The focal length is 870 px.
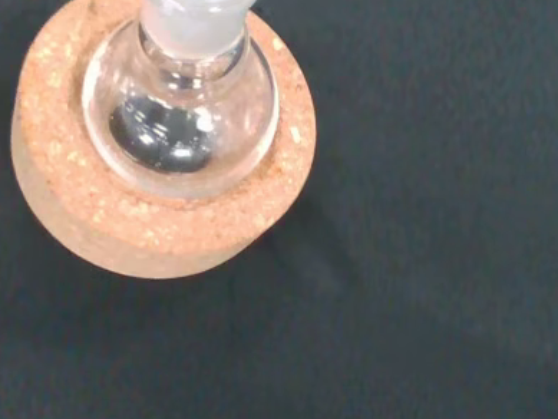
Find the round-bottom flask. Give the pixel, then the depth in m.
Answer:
(181, 96), 0.212 m

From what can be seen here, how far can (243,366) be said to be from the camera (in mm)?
250

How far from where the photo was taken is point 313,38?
289 millimetres

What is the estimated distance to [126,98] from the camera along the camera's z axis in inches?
8.68

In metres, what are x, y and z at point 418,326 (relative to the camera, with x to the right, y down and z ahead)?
(0.043, 0.036, 0.272)

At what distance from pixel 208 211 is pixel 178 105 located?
0.097 feet

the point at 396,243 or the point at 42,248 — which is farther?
the point at 396,243

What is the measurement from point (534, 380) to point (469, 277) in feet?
0.126

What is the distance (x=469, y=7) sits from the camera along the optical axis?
1.037ft

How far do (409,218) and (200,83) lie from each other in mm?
101

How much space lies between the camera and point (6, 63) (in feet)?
0.826

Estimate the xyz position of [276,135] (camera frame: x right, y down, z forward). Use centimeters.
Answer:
(-0.1, -2.0, 23.9)

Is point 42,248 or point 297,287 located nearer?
point 42,248

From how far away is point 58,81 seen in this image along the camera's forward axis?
0.223m

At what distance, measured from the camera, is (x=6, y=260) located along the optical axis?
237 millimetres

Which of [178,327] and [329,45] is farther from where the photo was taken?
[329,45]

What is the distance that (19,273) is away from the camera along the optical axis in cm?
23.7

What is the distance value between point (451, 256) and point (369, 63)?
0.070m
